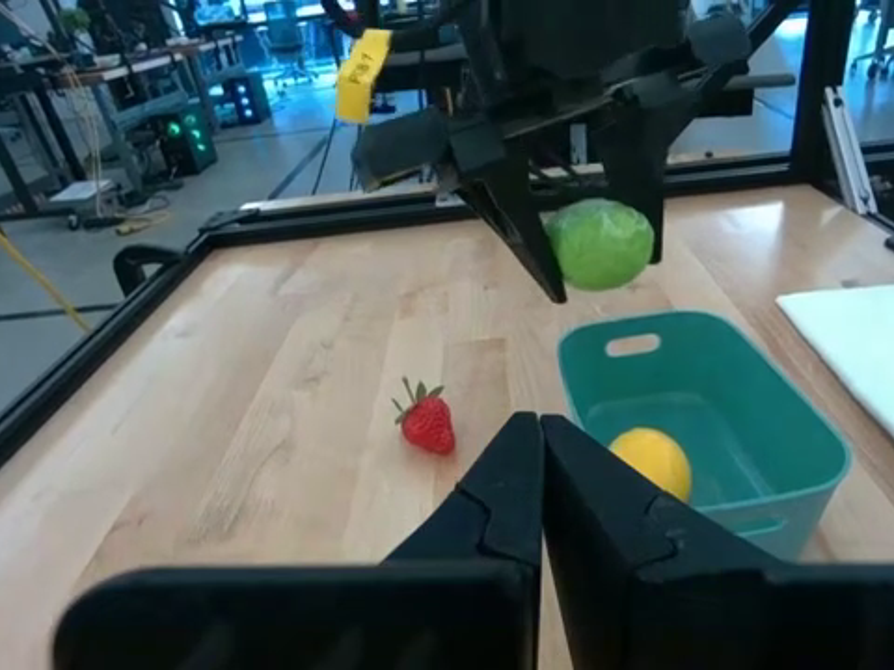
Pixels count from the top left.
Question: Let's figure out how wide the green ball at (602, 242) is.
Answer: Roughly 4.5 cm.

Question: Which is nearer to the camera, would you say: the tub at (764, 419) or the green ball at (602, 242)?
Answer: Closer: the green ball

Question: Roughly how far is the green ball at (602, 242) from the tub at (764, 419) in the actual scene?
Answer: roughly 13.4 cm

